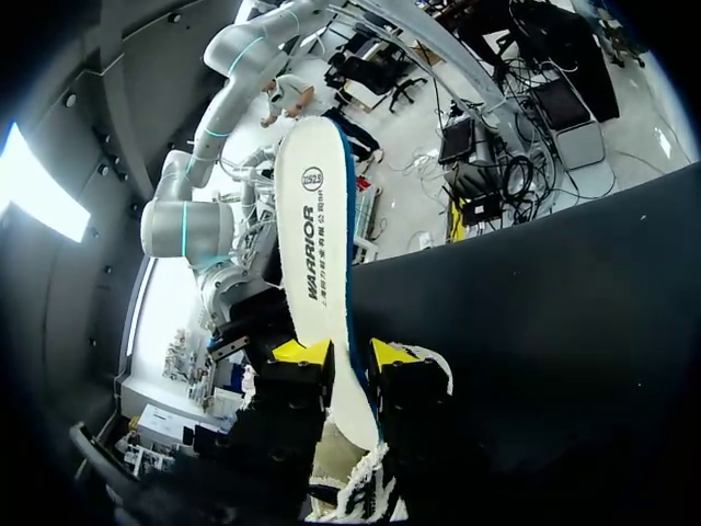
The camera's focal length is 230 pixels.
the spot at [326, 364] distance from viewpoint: 0.1 metres
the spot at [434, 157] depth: 1.6 metres
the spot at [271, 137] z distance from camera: 4.7 metres
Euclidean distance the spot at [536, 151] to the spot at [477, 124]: 0.3 metres
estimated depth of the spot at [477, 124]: 0.8 metres
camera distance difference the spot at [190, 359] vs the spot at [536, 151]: 2.8 metres
